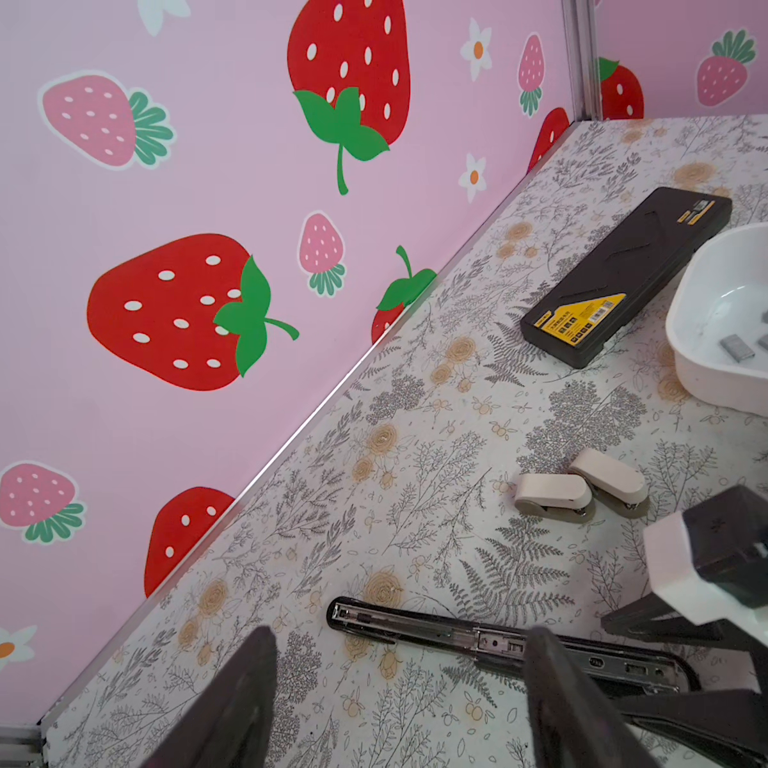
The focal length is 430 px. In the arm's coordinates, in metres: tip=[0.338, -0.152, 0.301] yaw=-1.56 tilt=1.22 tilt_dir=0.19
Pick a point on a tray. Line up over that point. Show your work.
Tray: at (689, 319)
Spot straight below the gripper: (589, 746)
Offset right in the picture ≈ 0.179 m
Offset up in the picture ≈ 0.292 m
Picture right, in the arm's axes = (cos(yaw), sin(yaw)) = (cos(-1.56), sin(-1.56)) = (0.011, -1.000)
Picture up, in the arm's axes = (-sin(yaw), cos(yaw)) = (1.000, 0.011)
Move = offset right · picture right + offset up · picture up = 0.179 · (0.011, -1.000) + 0.292 · (1.000, 0.011) = (0.294, -0.176) m
Target = tip + move = (0.338, -0.152) + (0.294, -0.176) = (0.632, -0.328) m
Length of the move = √(0.294² + (-0.176)²) = 0.343 m
Lined up before the move (within 0.02 m)? 0.343 ≥ 0.02, so no
